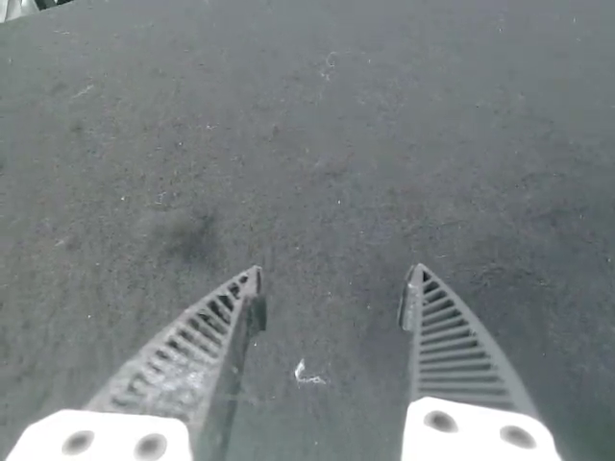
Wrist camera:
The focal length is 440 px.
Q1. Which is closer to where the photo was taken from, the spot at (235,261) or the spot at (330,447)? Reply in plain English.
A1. The spot at (330,447) is in front.

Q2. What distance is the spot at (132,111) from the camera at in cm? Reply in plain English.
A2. Approximately 28.0 cm.

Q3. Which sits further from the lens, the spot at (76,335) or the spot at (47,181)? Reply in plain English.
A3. I think the spot at (47,181).

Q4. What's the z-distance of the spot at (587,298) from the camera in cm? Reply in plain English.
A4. Its depth is about 18.9 cm.

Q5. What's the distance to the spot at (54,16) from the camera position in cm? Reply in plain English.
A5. Maybe 34.1 cm.

